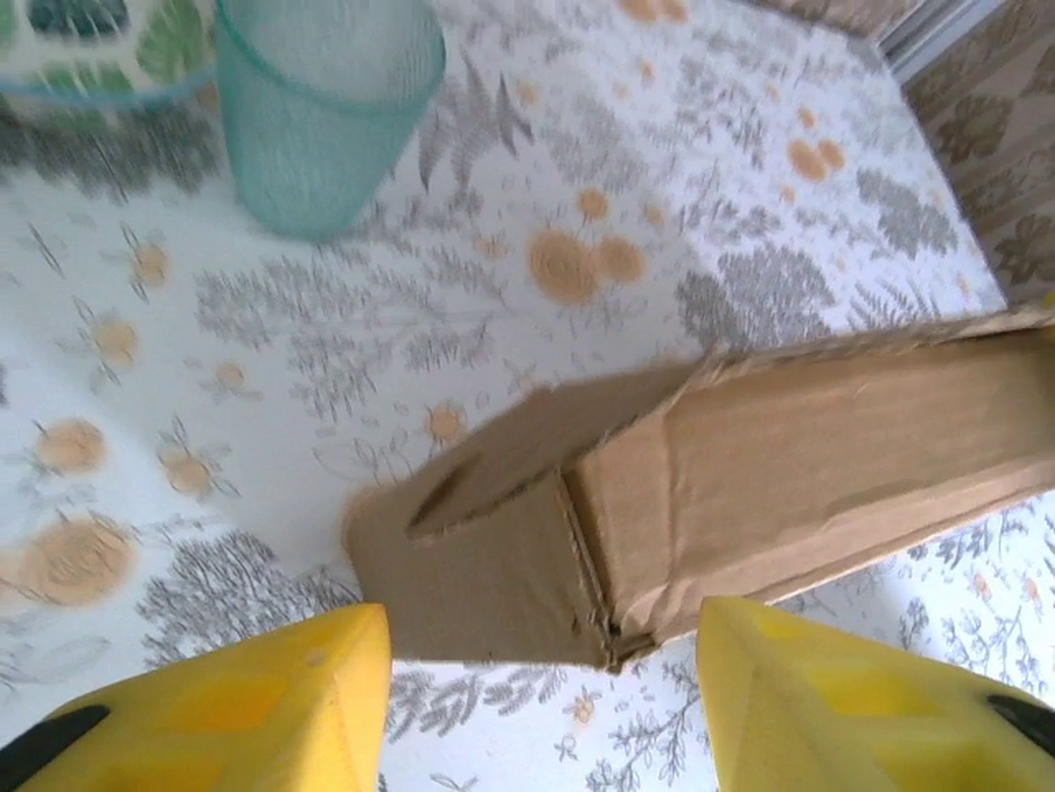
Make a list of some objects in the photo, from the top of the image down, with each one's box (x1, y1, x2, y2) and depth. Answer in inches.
1. teal plastic cup: [216, 0, 445, 241]; 8.0 in
2. green patterned plate: [0, 0, 214, 127]; 10.3 in
3. brown cardboard box: [345, 307, 1055, 670]; 4.7 in

